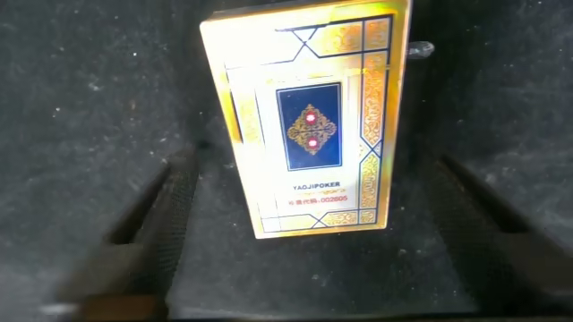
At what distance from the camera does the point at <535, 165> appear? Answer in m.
0.129 metres
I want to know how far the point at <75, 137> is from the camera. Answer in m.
0.125 metres
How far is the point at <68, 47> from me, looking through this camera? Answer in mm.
104 millimetres
